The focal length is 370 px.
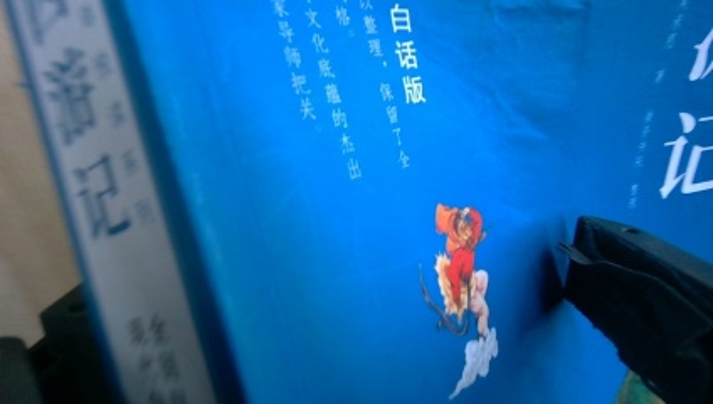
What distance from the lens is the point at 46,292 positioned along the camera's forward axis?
0.244 feet

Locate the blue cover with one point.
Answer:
(337, 211)

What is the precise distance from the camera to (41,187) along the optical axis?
79 millimetres
